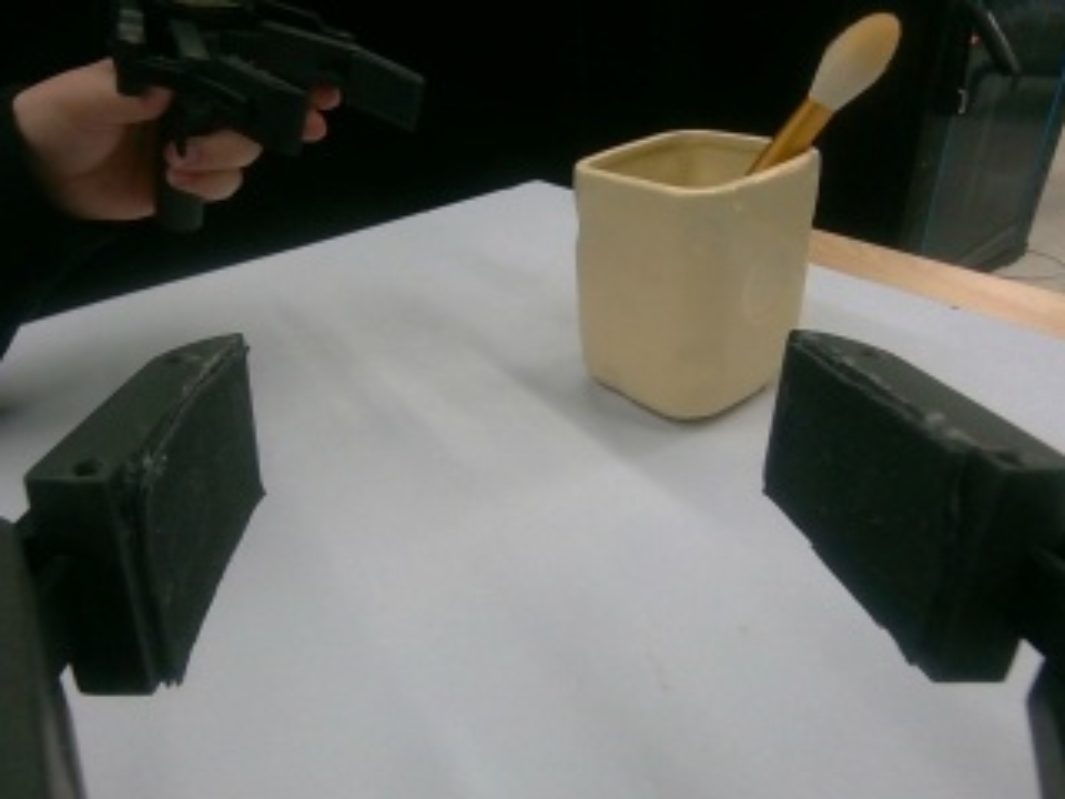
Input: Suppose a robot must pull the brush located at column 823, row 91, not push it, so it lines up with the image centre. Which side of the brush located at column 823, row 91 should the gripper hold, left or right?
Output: left
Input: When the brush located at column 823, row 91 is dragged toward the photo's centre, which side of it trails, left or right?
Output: right
